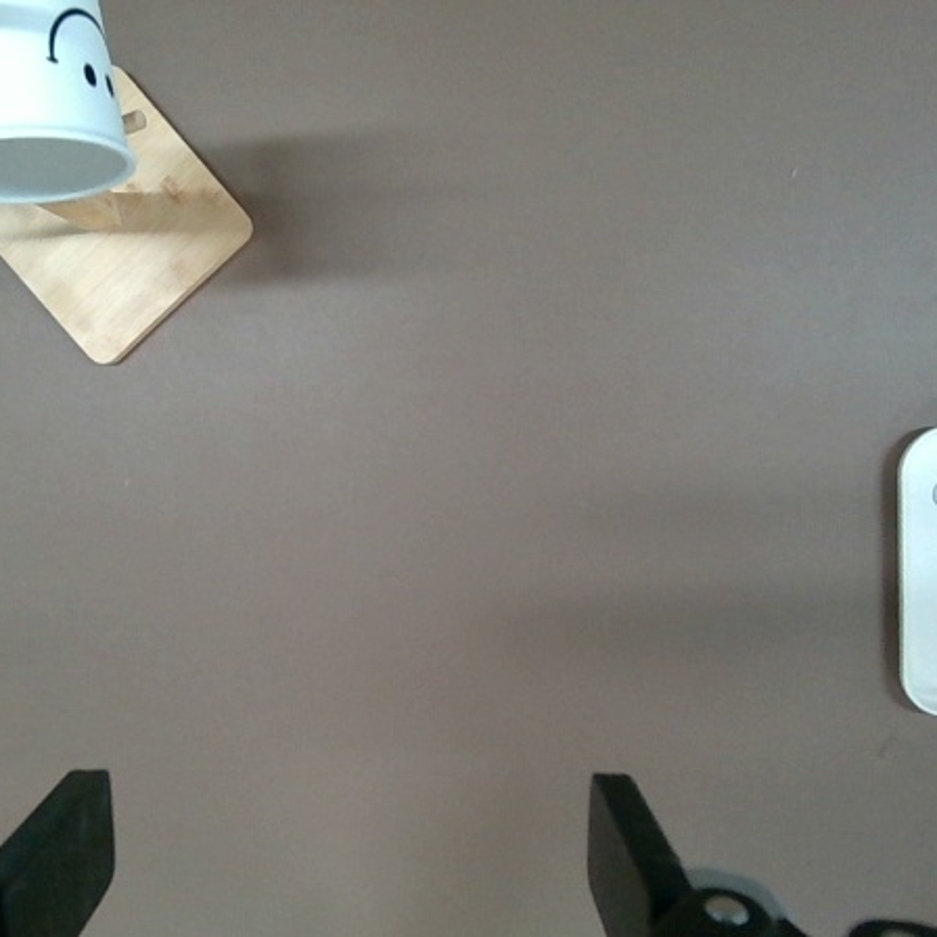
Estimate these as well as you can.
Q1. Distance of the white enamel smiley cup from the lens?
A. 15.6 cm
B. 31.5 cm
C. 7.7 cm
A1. B

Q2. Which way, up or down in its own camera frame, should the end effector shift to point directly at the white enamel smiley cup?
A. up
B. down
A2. A

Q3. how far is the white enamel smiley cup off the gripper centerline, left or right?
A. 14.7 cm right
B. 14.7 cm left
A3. B

